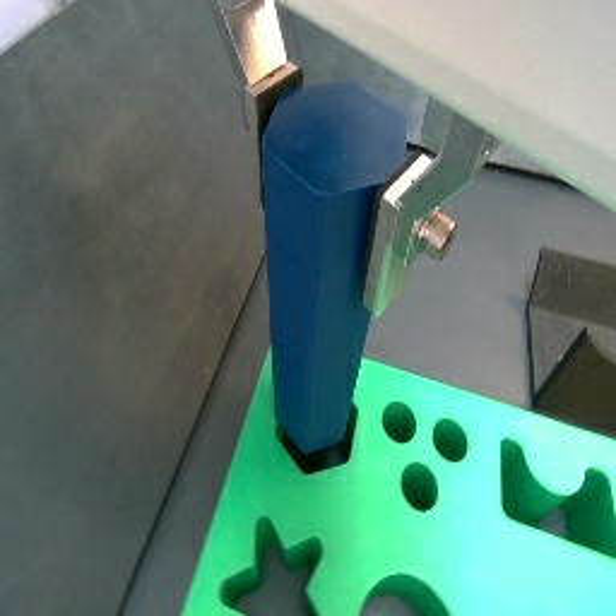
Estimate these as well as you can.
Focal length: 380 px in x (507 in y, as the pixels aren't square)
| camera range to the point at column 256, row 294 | 0.350 m |
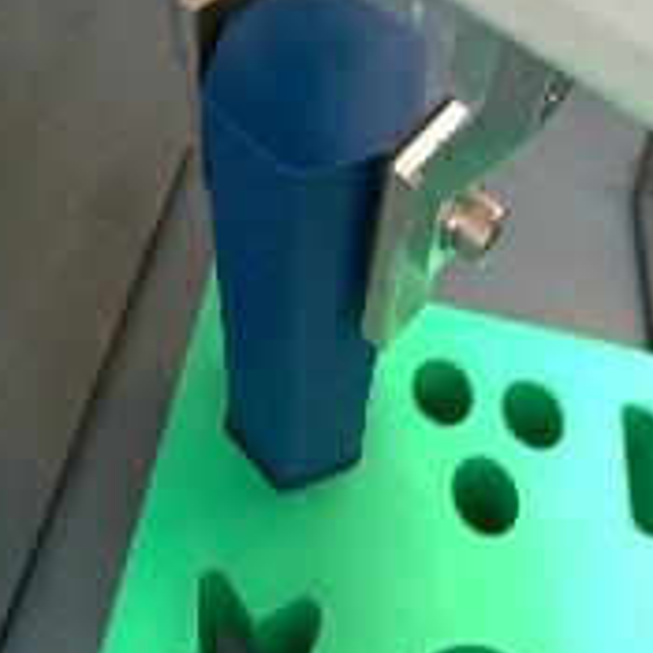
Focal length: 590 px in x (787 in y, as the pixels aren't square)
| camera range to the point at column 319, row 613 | 0.178 m |
